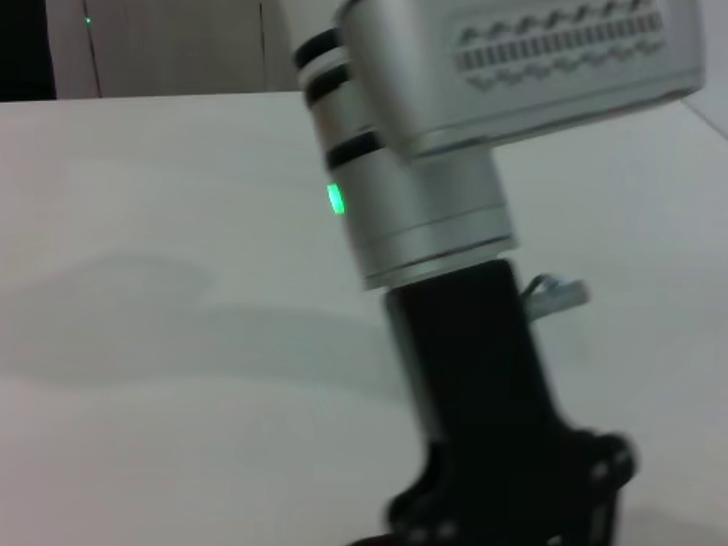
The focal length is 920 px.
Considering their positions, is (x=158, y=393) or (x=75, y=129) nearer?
(x=158, y=393)

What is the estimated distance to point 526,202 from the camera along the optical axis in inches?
24.90

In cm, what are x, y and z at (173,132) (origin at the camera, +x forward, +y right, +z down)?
(70.1, -14.0, -10.4)

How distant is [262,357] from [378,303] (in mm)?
80

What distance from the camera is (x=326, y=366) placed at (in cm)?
48.2

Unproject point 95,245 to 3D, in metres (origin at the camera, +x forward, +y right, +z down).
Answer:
(0.569, -0.160, -0.016)

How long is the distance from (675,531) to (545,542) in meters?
0.140

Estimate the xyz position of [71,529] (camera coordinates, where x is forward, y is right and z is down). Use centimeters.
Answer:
(38.9, -12.0, 10.6)

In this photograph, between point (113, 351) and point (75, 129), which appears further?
point (75, 129)

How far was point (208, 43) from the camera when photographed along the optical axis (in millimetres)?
1810

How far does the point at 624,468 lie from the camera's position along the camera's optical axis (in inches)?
11.60

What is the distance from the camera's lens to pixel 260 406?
45.6 cm

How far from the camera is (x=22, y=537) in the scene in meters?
0.386

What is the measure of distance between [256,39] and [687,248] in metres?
1.364

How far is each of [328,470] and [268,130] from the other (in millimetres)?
357

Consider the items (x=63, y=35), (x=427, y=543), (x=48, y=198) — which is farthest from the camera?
(x=63, y=35)

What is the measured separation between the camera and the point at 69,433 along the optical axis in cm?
43.6

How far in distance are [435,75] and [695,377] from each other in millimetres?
311

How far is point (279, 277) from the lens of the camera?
0.548 metres

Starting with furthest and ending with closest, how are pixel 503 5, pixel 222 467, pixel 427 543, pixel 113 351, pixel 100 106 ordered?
pixel 100 106 → pixel 113 351 → pixel 222 467 → pixel 427 543 → pixel 503 5

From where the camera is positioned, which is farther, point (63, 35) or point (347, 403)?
point (63, 35)

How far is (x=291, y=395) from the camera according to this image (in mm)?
463

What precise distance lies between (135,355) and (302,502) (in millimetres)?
134
